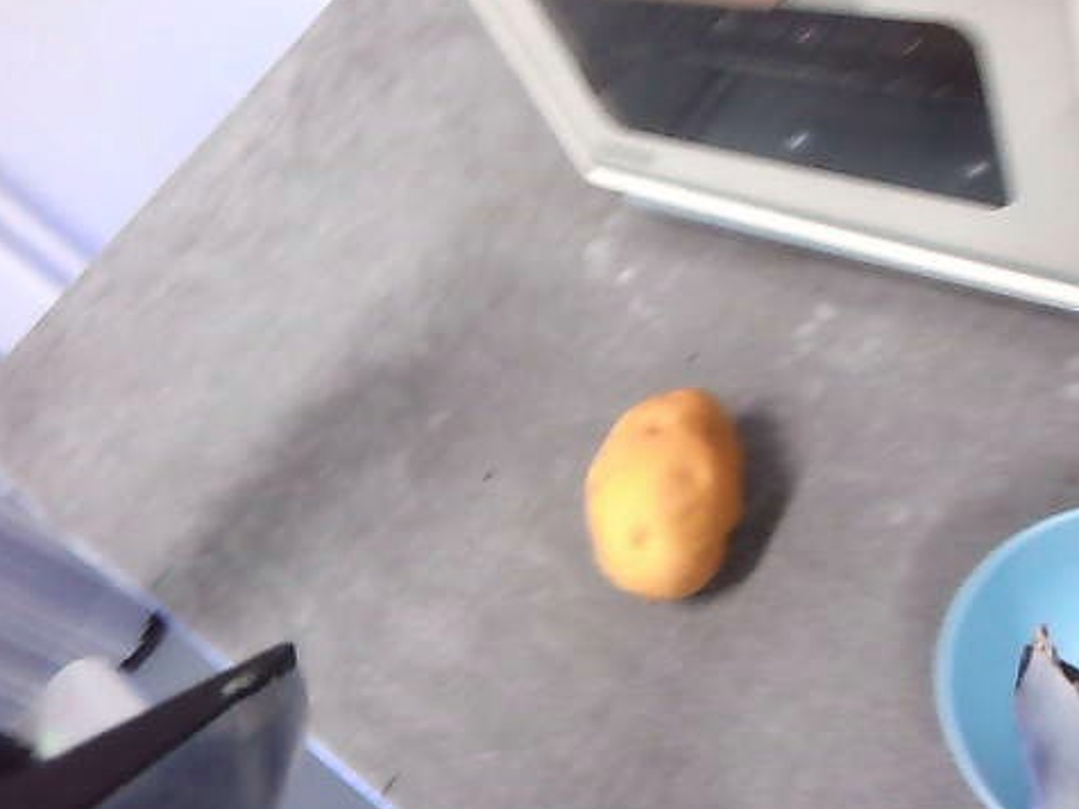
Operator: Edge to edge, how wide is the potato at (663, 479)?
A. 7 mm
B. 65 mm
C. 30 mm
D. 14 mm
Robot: B
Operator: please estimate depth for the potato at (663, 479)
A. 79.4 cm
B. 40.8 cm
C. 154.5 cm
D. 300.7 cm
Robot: B
